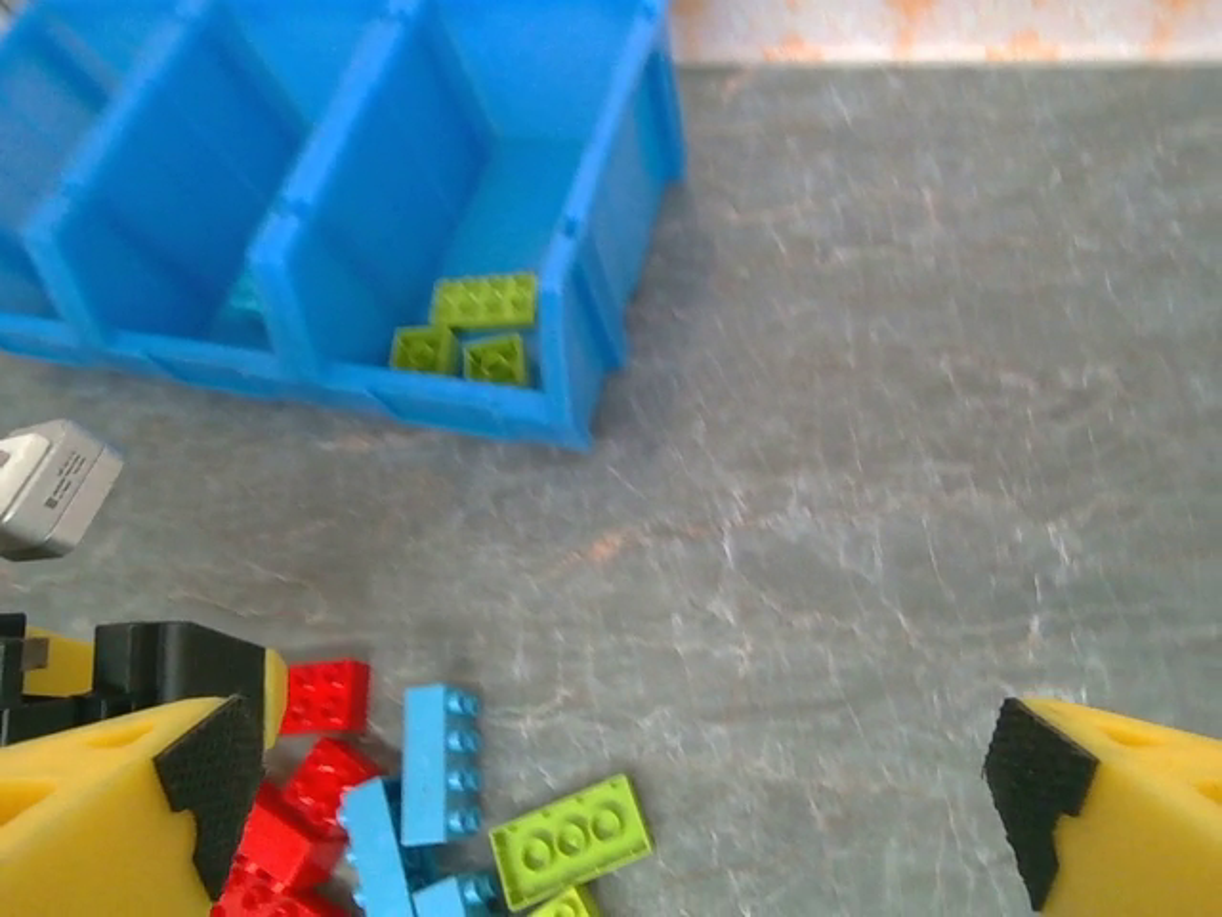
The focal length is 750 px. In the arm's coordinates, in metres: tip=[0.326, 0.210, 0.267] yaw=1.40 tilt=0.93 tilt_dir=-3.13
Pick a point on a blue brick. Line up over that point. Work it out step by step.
Blue brick: at (440, 711)
Spot straight below the gripper: (757, 790)
Offset right in the image ≈ -0.132 m
Offset up in the image ≈ 0.032 m
Image right, in the arm's axes = (cos(yaw), sin(yaw)) = (cos(1.40), sin(1.40)) = (0.170, 0.985)
Image up, in the arm's axes = (-sin(yaw), cos(yaw)) = (-0.985, 0.170)
Move = offset right × image right + offset up × image up = -0.132 × (0.170, 0.985) + 0.032 × (-0.985, 0.170) = (-0.054, -0.125) m
Goal = tip + move = (0.326, 0.210) + (-0.054, -0.125) = (0.272, 0.085) m
Distance to move = √((-0.054)² + (-0.125)²) = 0.136 m
Lined up to begin with (within 0.02 m)? 0.136 ≥ 0.02, so no
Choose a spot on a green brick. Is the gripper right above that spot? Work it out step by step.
Green brick: at (569, 841)
Spot straight below the gripper: (757, 790)
Offset right in the image ≈ -0.079 m
Offset up in the image ≈ -0.020 m
Image right, in the arm's axes = (cos(yaw), sin(yaw)) = (cos(1.40), sin(1.40)) = (0.170, 0.985)
Image up, in the arm's axes = (-sin(yaw), cos(yaw)) = (-0.985, 0.170)
Move = offset right × image right + offset up × image up = -0.079 × (0.170, 0.985) + (-0.020) × (-0.985, 0.170) = (0.006, -0.081) m
Goal = tip + move = (0.326, 0.210) + (0.006, -0.081) = (0.332, 0.129) m
Distance to move = √(0.006² + (-0.081)²) = 0.081 m
Lined up (within 0.02 m)? 0.081 ≥ 0.02, so no
